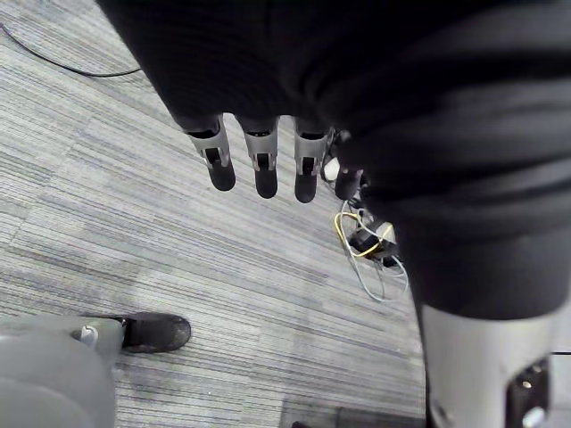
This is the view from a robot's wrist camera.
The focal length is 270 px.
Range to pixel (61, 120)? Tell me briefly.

Depth: 53.7 cm.

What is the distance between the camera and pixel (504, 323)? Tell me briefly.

The camera is 4.8 cm from pixel (504, 323).

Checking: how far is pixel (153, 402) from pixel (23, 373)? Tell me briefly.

My estimate is 42.6 cm.

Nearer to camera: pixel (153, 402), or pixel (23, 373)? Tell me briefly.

Pixel (23, 373) is in front.

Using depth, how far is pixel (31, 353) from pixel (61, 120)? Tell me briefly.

I'd say 57.7 cm.

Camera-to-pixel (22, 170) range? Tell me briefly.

The depth is 48.0 cm.

